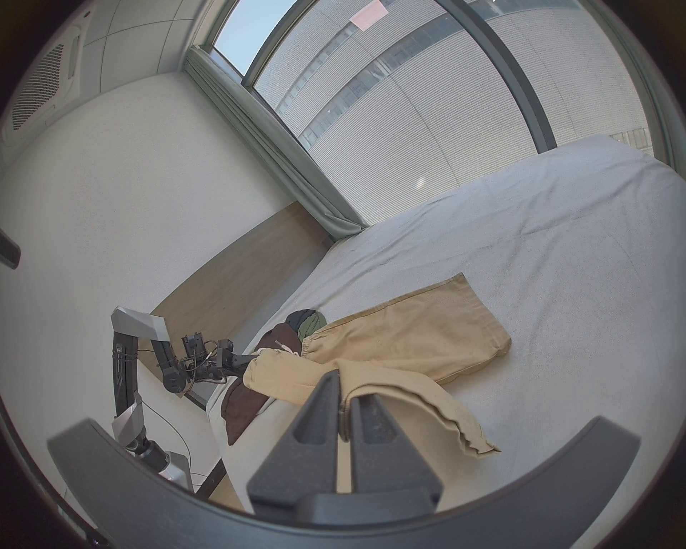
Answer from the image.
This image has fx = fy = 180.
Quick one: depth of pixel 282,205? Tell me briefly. Maybe 4.4 ft.
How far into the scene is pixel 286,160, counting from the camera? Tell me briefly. Close to 3.8 ft.
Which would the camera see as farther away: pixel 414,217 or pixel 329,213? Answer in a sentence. Pixel 329,213 is more distant.
